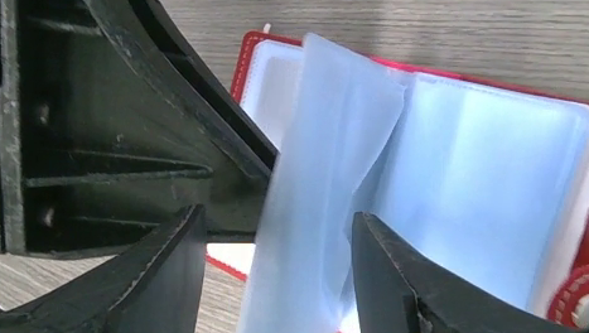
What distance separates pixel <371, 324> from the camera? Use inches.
4.5 inches or so.
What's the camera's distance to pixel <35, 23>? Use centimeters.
I'd say 11.7 centimeters.
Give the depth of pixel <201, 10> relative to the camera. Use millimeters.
It's 259 millimeters away.
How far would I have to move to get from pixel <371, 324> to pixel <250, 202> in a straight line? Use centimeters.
My estimate is 5.8 centimeters.
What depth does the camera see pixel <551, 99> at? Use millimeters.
Estimated at 156 millimeters.
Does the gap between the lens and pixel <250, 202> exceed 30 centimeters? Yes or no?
No.
